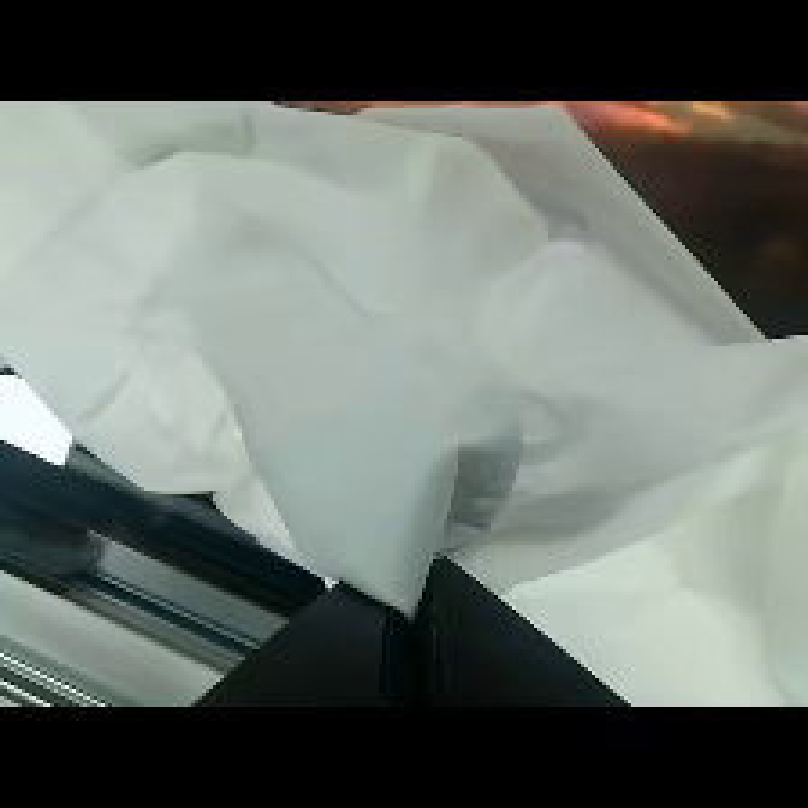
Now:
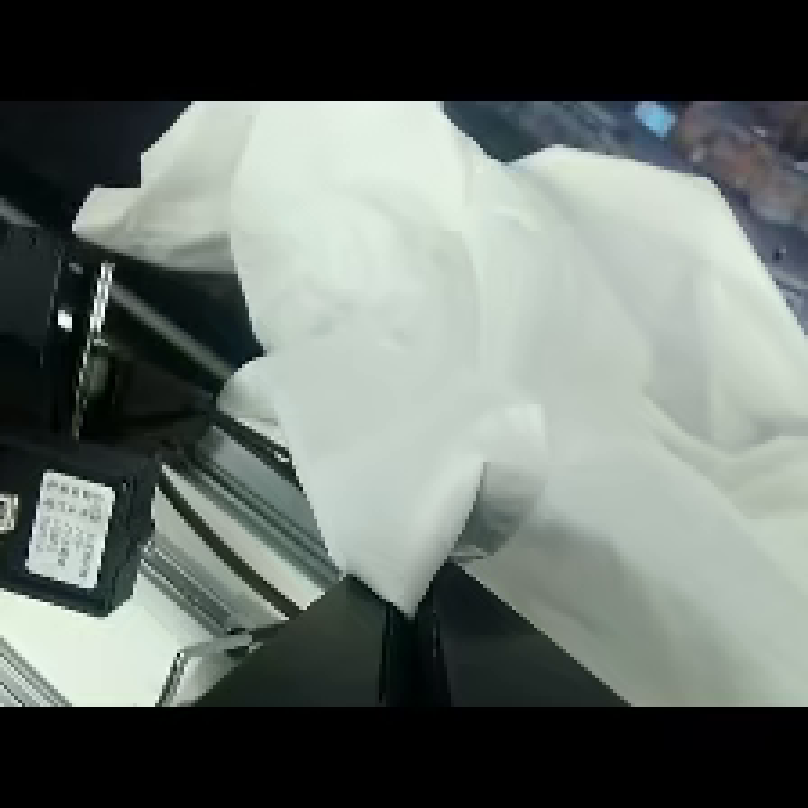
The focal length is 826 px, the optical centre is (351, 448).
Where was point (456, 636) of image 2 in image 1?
on the gripper
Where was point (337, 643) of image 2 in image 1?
on the gripper
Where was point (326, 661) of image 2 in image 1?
on the gripper
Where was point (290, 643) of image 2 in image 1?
on the gripper
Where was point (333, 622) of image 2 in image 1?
on the gripper
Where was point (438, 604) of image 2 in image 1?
on the gripper
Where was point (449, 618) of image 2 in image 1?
on the gripper
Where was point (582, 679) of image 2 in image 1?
on the gripper
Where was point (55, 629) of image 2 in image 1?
out of view
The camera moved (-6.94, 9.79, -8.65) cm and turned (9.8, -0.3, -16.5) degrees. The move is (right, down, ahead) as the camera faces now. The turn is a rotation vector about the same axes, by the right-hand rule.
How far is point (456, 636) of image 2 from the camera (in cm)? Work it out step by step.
Match in image 1: it moves with the camera, so can't triangulate
Depth ~ 12.1 cm
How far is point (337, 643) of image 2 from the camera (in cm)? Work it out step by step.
Match in image 1: it moves with the camera, so can't triangulate
Depth ~ 11.6 cm
